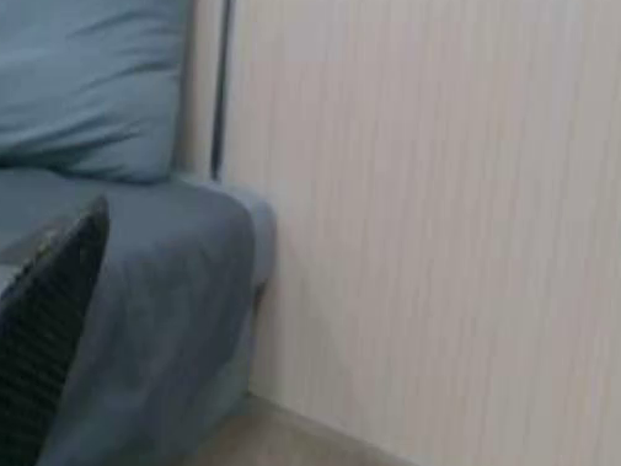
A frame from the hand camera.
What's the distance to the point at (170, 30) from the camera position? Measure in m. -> 1.040 metres from the camera.
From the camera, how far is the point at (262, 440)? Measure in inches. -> Its depth is about 40.5 inches.
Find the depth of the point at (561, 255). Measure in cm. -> Somewhere near 85.8 centimetres.
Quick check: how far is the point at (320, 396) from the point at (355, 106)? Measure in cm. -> The distance is about 38.7 centimetres.
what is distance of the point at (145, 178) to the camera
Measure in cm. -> Close to 98.8 centimetres.
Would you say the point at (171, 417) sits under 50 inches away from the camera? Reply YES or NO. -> YES
